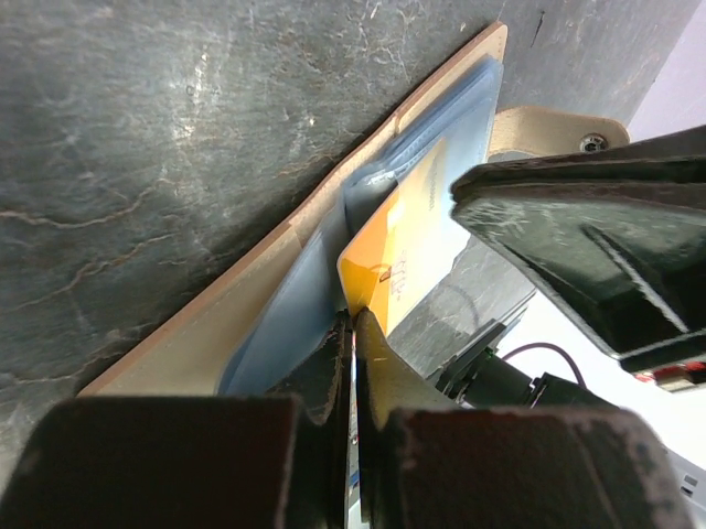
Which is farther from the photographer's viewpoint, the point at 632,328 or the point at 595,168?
the point at 632,328

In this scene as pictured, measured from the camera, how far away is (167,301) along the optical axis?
90 millimetres

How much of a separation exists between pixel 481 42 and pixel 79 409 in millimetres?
141

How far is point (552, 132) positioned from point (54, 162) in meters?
0.166

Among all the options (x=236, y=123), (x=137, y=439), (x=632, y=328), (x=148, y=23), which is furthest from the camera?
(x=632, y=328)

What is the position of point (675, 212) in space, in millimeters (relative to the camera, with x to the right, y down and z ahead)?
(80, -14, 108)

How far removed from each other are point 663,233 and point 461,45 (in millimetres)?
80

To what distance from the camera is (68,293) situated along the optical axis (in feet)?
0.237

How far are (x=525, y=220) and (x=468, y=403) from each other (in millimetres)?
387

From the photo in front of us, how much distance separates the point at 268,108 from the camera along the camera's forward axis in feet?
0.281

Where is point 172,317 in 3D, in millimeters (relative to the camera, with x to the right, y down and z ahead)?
(-41, 11, 93)

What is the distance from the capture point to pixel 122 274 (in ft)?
0.258

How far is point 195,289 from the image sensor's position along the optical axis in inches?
3.76

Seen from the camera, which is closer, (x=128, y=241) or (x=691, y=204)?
(x=128, y=241)

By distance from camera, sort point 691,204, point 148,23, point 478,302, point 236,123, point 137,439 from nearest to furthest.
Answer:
point 137,439, point 148,23, point 236,123, point 691,204, point 478,302

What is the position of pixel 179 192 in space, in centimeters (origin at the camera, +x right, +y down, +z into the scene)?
(-3.3, -1.4, 7.9)

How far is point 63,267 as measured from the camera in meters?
0.069

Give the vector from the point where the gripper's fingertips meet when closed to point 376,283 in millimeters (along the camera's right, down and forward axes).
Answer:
(8, -14, -6)

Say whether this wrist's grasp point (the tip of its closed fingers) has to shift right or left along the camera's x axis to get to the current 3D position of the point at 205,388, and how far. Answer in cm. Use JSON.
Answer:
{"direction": "left", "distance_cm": 3.8}

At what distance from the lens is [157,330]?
92 millimetres

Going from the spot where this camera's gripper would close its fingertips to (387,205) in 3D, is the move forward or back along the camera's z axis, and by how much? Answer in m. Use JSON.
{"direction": "back", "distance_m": 0.023}

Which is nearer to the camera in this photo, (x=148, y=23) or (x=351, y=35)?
(x=148, y=23)

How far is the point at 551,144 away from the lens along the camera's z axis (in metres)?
0.171

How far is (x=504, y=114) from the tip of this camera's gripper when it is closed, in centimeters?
10.5

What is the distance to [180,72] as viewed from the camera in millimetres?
68

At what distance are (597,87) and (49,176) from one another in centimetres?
35.6

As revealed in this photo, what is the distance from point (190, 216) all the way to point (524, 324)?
751 millimetres
